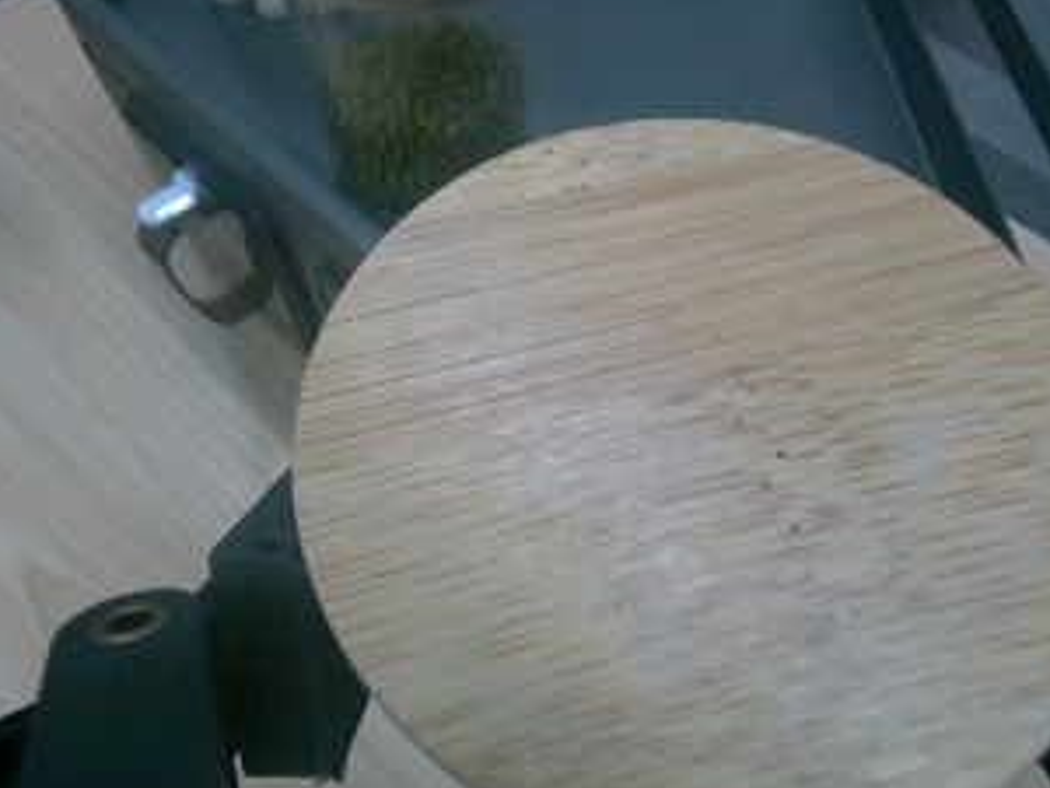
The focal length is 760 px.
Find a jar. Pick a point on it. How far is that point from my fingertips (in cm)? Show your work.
Where the fingertips would meet: pixel (653, 451), depth ~ 11.2 cm
Jar: pixel (418, 61), depth ~ 19.2 cm
Ahead = object depth - fingertip depth = 19.2 - 11.2 = 8.0 cm
Right of the fingertips ~ -5.3 cm
Down from the fingertips ~ -9.4 cm
Distance = sqrt(ahead**2 + right**2 + down**2) = sqrt(8.0**2 + (-5.3)**2 + (-9.4)**2) = 13.4 cm
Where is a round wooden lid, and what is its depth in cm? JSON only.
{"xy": [715, 506], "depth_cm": 5.4}
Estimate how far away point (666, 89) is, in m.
0.273
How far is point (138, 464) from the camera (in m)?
0.315
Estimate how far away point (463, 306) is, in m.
0.061
